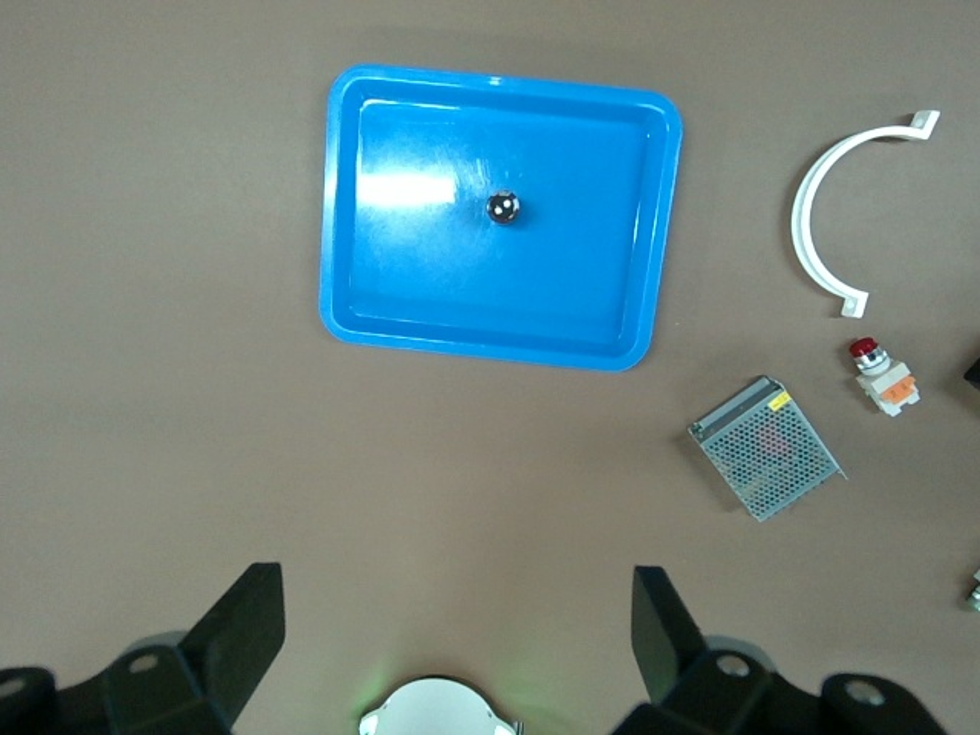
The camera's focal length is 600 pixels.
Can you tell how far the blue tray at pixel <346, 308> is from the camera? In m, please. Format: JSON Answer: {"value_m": 0.616}
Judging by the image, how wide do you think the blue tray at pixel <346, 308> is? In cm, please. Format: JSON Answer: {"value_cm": 33.5}
